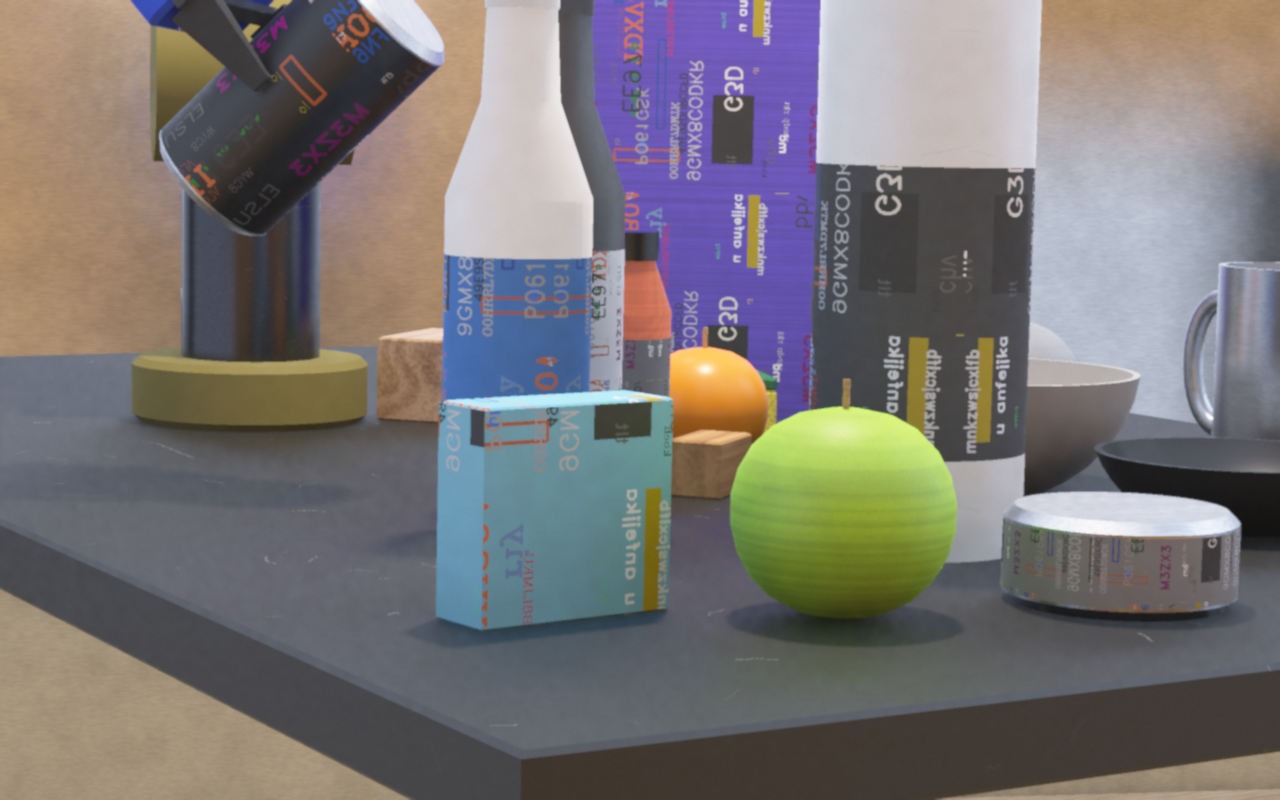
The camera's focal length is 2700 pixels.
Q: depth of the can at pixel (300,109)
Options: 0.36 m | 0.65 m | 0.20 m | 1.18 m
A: 1.18 m
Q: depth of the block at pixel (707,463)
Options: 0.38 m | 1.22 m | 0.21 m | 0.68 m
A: 1.22 m
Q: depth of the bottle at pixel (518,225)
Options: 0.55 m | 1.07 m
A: 1.07 m
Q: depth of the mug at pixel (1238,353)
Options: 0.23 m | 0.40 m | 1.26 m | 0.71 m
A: 1.26 m
